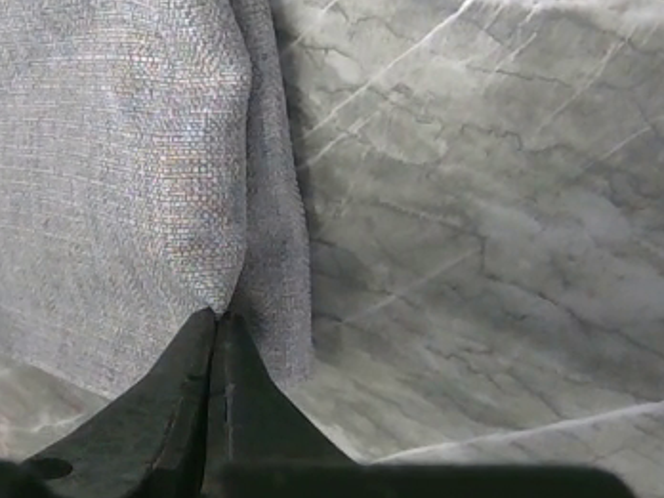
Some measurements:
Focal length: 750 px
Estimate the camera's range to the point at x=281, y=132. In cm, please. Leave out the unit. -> 14.3
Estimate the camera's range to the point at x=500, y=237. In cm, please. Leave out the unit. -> 14.1
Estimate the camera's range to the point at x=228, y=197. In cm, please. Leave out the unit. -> 13.9
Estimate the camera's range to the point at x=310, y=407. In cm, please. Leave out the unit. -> 20.0
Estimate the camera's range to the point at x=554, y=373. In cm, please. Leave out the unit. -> 15.3
